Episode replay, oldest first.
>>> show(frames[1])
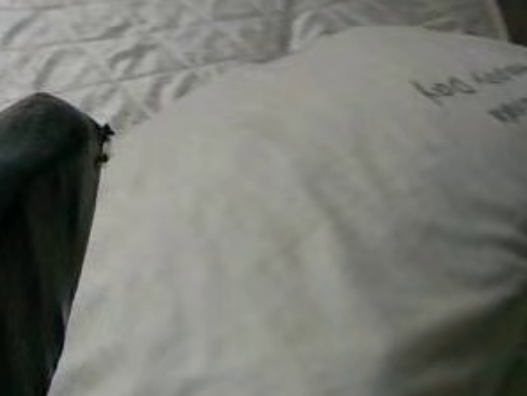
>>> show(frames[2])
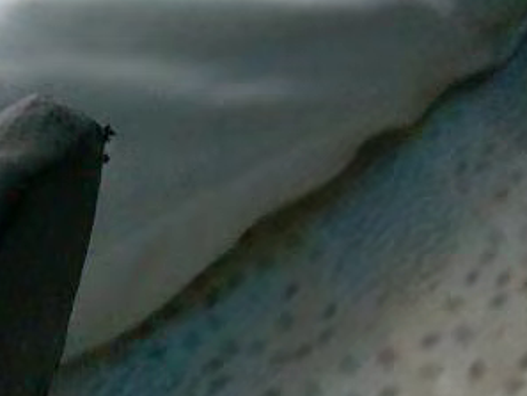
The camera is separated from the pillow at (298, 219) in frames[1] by 41.4cm.
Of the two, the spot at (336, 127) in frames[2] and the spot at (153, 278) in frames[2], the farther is the spot at (336, 127) in frames[2].
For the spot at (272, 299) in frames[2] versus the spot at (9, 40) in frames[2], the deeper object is the spot at (272, 299) in frames[2].
